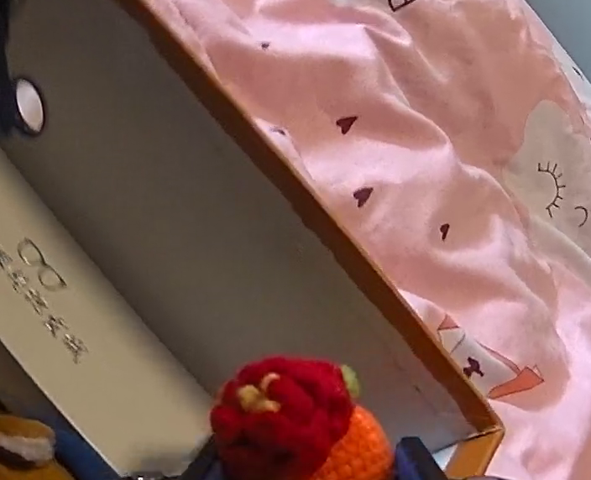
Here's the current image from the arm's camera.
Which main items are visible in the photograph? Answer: An open box, pink patterned fabric, and a red and orange crocheted item
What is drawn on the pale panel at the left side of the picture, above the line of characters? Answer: A pair of glasses
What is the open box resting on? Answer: The open box is resting on pink patterned fabric.
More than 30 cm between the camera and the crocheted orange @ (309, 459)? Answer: No
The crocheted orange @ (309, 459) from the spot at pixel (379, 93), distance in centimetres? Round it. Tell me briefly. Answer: About 32 cm.
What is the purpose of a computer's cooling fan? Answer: A cooling fan moves heat away from the components to prevent them from overheating.
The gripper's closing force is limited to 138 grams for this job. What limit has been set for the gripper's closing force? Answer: 138 grams
